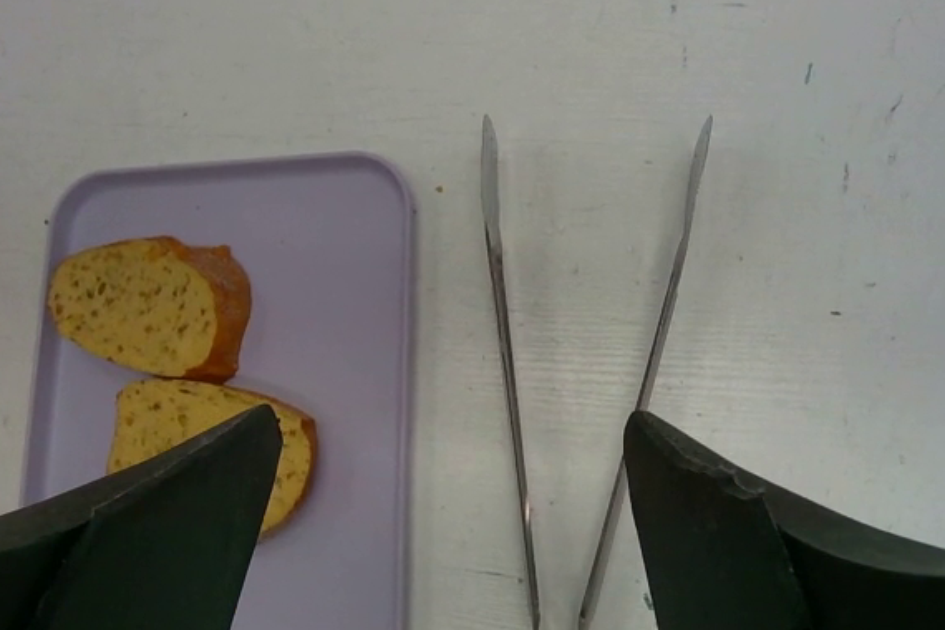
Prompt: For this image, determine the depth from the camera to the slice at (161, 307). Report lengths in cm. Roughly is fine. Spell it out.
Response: thirty-five centimetres

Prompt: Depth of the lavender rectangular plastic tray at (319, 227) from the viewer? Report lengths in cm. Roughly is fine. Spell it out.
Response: thirty-six centimetres

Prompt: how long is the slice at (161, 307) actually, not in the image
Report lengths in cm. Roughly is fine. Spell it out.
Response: twelve centimetres

